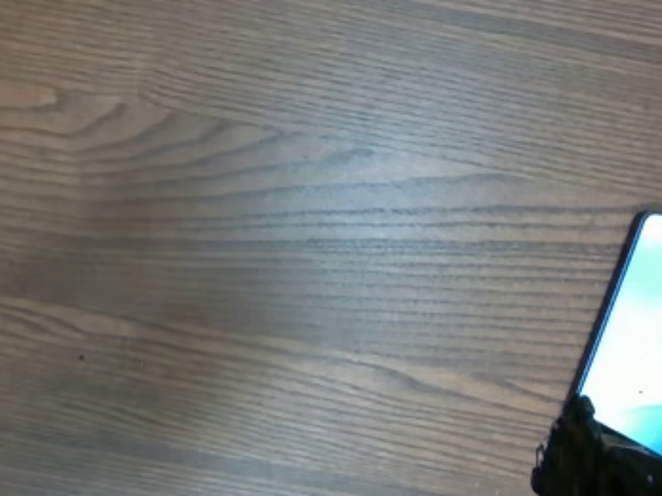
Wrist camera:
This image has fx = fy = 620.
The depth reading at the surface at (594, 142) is 0.387 metres.
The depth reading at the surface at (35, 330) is 0.343 metres.
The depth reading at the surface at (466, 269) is 0.378 metres.
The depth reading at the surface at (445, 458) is 0.380 metres.
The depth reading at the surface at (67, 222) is 0.344 metres.
